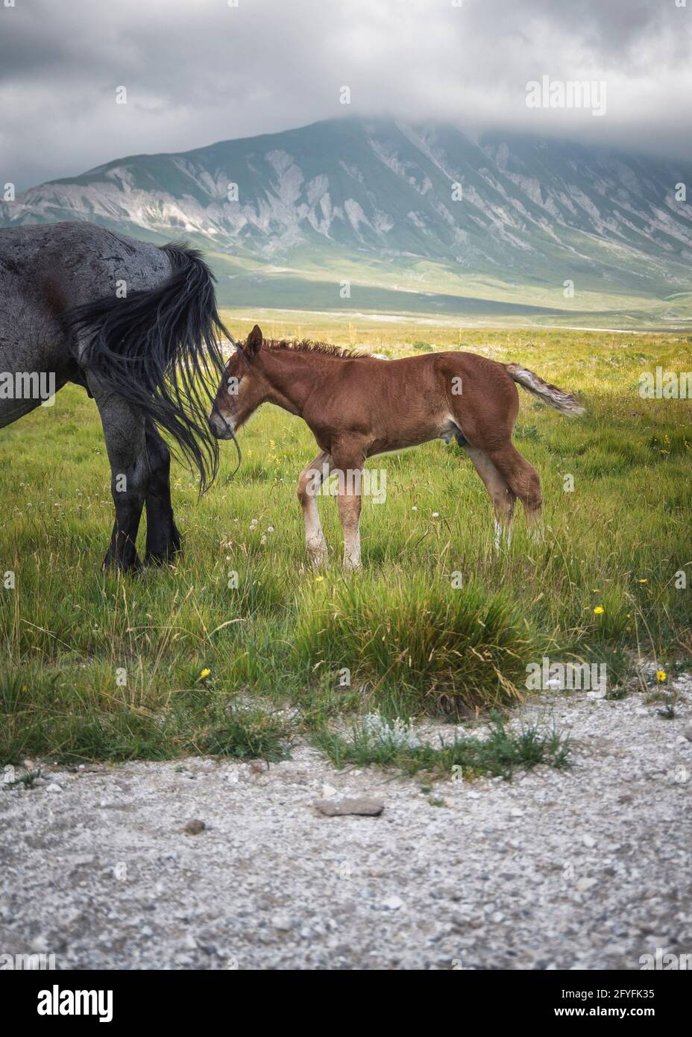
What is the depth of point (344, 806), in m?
3.852
